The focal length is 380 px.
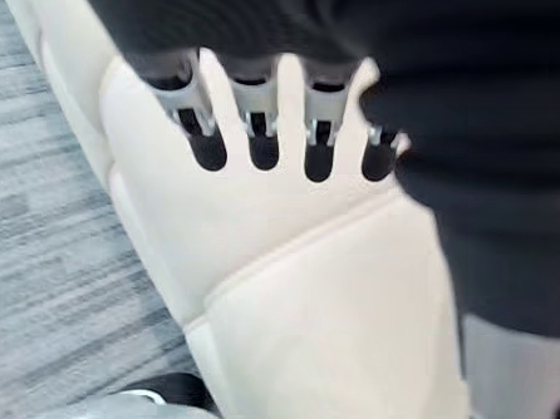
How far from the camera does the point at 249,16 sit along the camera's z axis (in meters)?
0.07

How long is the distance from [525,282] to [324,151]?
11.7 centimetres

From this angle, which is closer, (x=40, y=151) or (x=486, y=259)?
(x=486, y=259)

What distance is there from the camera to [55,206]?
1.986 ft

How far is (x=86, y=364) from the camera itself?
525 millimetres

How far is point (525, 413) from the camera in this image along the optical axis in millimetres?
57

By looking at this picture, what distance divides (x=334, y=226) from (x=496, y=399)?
7.92 inches

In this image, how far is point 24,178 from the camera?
2.006 feet

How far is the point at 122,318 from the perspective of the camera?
0.56m

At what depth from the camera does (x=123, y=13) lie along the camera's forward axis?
0.07m

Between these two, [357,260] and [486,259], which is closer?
[486,259]

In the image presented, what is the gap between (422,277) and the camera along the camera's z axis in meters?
0.26

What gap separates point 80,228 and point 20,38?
14.33 inches

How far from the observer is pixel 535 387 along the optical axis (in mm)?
54

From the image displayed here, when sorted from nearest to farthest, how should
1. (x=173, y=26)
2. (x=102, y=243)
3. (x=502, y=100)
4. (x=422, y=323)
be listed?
1. (x=502, y=100)
2. (x=173, y=26)
3. (x=422, y=323)
4. (x=102, y=243)

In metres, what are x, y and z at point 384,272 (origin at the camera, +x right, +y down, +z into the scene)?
(0.072, 0.044, 0.252)

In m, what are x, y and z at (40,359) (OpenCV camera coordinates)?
(-0.313, 0.198, 0.516)

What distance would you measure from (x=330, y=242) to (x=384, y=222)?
4.5cm

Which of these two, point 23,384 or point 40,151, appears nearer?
point 23,384

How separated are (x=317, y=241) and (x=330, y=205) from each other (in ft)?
0.10

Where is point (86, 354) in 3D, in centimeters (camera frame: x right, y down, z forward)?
(-26.3, 19.9, 53.0)

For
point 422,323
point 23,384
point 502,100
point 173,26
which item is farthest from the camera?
point 23,384
